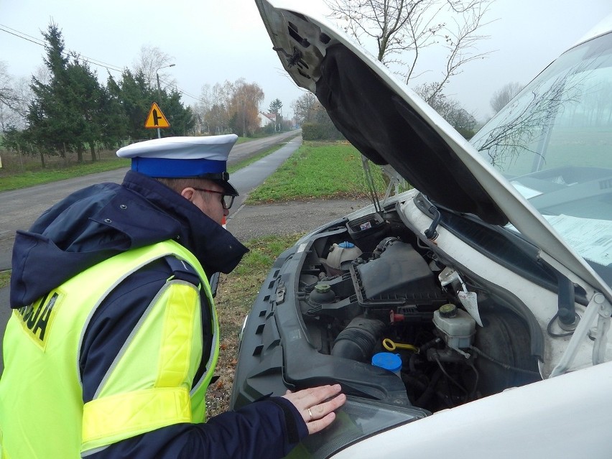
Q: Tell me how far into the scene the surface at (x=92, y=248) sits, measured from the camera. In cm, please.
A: 114
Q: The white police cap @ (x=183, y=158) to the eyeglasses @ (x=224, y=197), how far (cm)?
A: 17
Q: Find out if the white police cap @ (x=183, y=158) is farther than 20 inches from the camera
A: Yes
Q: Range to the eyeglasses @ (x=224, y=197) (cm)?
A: 145
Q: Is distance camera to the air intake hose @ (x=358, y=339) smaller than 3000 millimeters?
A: Yes
